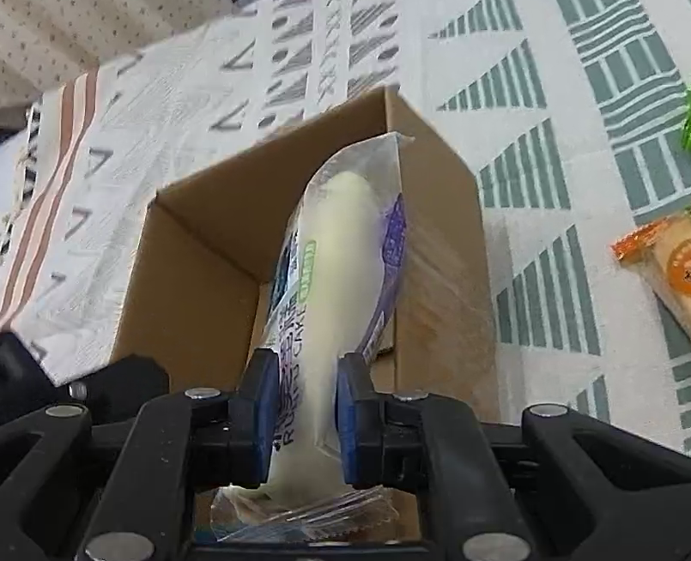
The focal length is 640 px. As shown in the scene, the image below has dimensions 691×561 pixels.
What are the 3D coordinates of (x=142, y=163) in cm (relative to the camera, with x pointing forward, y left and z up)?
(57.9, 19.2, 10.9)

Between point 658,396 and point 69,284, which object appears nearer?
point 658,396

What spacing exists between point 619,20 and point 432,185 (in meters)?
0.210

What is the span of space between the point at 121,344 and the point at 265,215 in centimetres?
10.0

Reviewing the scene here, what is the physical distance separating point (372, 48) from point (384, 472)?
424 millimetres

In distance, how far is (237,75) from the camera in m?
0.572

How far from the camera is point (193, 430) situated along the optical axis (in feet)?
0.306

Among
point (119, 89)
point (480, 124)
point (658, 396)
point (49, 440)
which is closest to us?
point (49, 440)

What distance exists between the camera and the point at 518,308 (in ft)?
0.963

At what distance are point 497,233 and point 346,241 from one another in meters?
0.193

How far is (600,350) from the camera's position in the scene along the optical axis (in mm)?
259

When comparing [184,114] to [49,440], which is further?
[184,114]

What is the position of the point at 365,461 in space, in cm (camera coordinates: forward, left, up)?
(9.9, -0.3, -2.9)

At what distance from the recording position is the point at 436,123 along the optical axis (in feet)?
1.278

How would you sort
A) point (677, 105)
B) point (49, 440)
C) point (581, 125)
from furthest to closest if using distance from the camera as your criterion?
point (581, 125)
point (677, 105)
point (49, 440)

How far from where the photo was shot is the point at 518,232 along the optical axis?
315 millimetres

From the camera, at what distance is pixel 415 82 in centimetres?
41.9

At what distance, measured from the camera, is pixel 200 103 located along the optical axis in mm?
579

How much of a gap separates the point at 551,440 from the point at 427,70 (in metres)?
0.376

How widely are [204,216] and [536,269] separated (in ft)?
0.565

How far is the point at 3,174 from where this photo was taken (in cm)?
76.4

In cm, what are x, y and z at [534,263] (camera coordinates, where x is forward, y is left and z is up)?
(30.0, -9.1, 0.7)

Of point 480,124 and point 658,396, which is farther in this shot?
point 480,124
